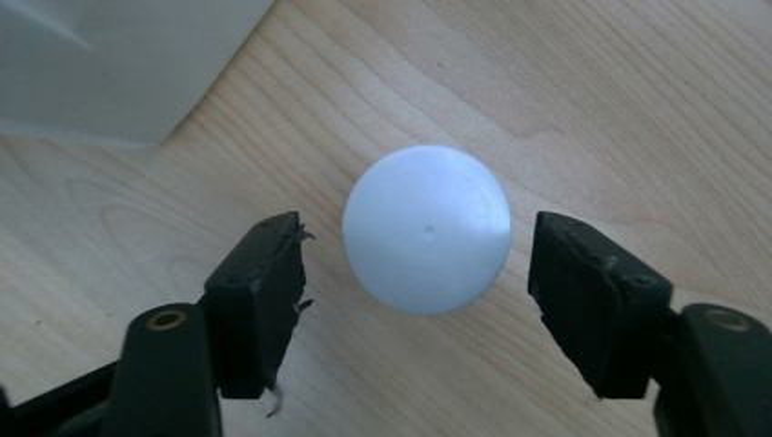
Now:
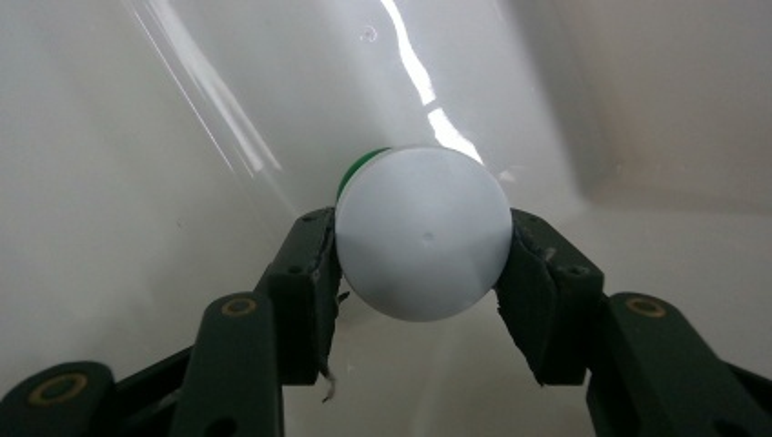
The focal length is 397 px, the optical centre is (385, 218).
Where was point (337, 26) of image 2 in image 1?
out of view
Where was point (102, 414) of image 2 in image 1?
on the gripper
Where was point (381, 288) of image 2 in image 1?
moved
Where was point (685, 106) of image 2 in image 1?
out of view
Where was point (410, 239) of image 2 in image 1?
moved
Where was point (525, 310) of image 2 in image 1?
on the gripper
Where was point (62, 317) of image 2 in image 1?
out of view
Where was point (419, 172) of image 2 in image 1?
moved
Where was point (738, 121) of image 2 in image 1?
out of view
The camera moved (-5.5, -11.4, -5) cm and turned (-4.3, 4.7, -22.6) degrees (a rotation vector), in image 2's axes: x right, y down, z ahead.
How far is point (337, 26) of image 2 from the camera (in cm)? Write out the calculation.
In image 1: out of view, so can't triangulate
Estimated depth ≈ 15.4 cm
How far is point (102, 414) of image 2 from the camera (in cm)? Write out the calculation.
In image 1: it moves with the camera, so can't triangulate
Estimated depth ≈ 5.3 cm
